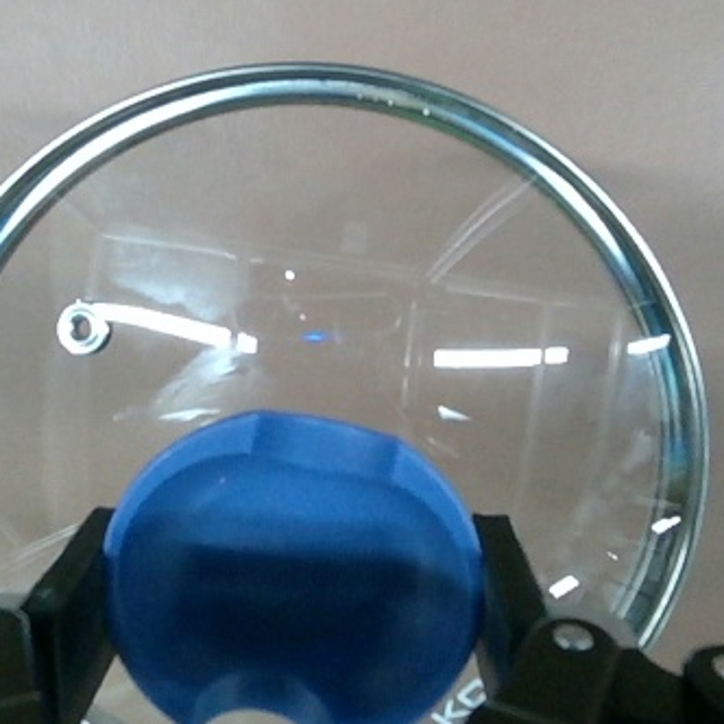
Compare the lid with the smooth blue knob: which one is closer to the camera?
That would be the smooth blue knob.
What width must the gripper clear to close on the smooth blue knob?
Maybe 61 mm.
Measure the straight-line distance from the lid at (304,384) to the smooth blue knob at (295,576).
About 183 mm apart.
